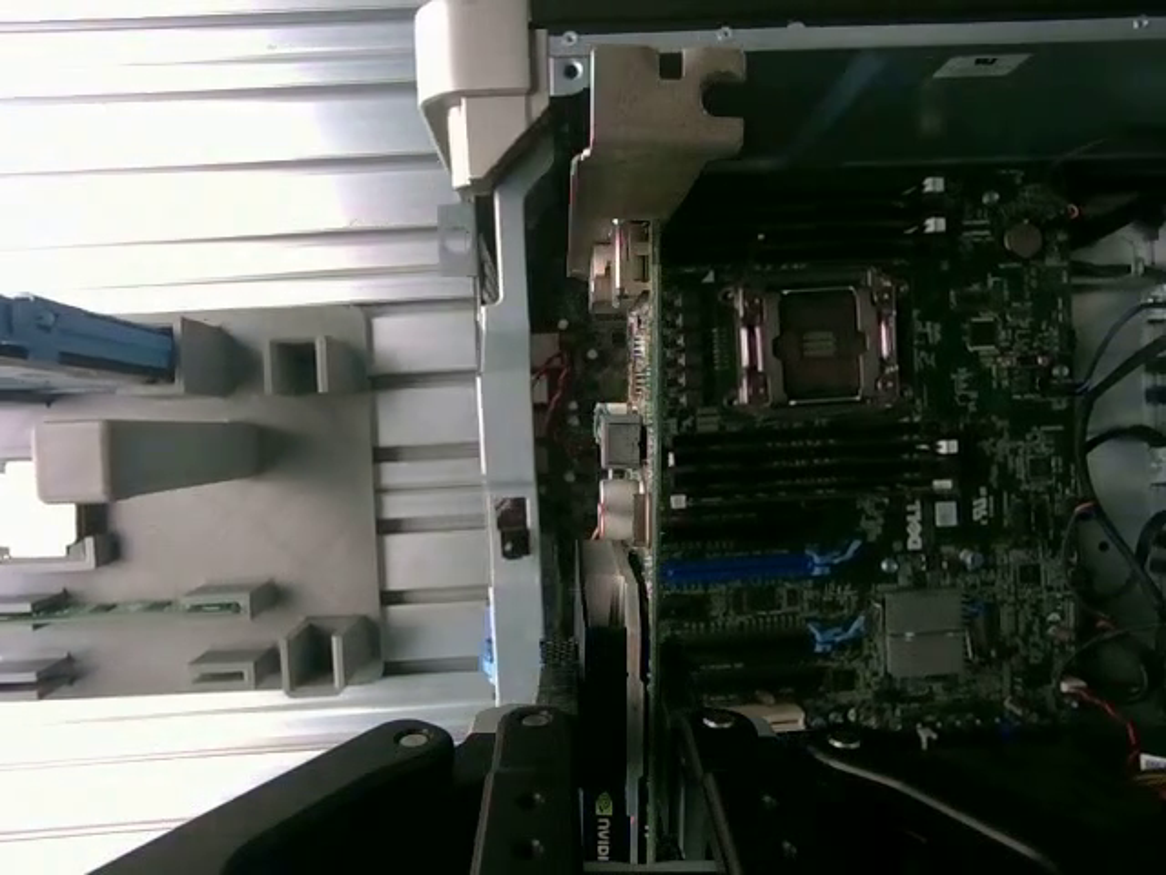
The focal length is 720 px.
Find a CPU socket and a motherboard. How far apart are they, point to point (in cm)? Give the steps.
CPU socket: at (815, 332), depth ≈ 38.0 cm
Motherboard: at (851, 341), depth ≈ 38.1 cm
Difference across the image ≈ 2.0 cm
Depth difference = 38.1 − 38.0 = 0.1 cm
Distance = √(difference across the image² + depth difference²) = √(2.0² + 0.1²) = 2.0 cm
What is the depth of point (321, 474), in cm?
39.4
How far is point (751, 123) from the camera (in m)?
0.316
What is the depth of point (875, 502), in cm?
38.6
